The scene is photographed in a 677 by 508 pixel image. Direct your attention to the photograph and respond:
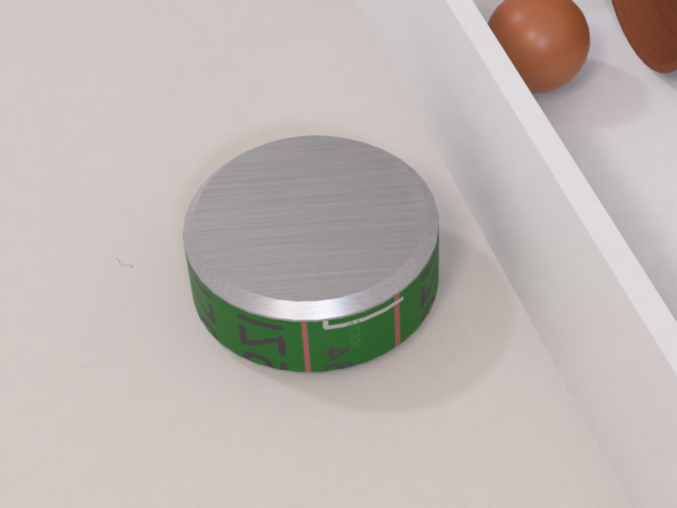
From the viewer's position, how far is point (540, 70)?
1.856 feet

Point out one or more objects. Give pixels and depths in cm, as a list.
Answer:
- can (312,254): 49.3 cm

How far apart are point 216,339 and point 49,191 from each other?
102mm

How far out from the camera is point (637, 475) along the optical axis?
1.483 ft

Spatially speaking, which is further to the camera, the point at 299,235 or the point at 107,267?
the point at 107,267

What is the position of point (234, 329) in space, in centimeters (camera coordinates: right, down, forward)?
(-3.3, 2.4, 49.5)

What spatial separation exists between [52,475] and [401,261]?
129mm

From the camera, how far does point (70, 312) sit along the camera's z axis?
0.53m

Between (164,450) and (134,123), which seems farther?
(134,123)

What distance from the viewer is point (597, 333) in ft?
1.49

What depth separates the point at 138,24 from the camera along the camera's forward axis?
2.082 feet

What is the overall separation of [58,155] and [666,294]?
0.761 ft

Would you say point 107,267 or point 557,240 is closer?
point 557,240

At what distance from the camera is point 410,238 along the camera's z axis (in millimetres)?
496

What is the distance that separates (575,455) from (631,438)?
0.03m

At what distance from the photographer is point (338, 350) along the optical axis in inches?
19.34

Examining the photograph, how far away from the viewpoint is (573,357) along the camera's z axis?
0.48 meters

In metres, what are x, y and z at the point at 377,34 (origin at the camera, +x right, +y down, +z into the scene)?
(0.016, -0.088, 0.617)
